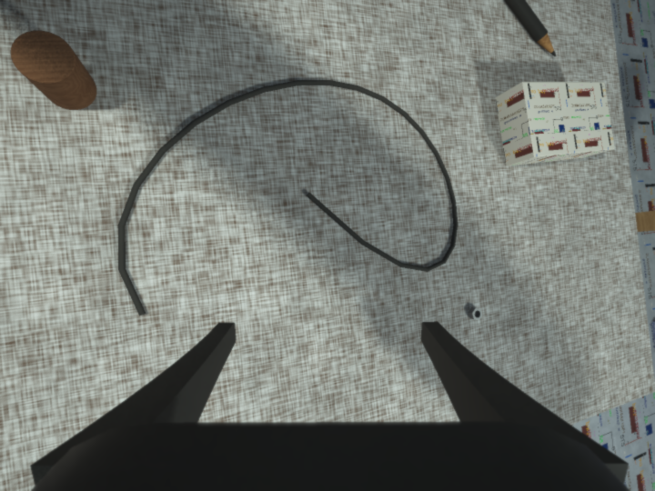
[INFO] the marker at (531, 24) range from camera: 40.4 cm
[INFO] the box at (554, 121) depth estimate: 37.2 cm
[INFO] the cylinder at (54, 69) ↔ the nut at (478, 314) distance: 43.3 cm
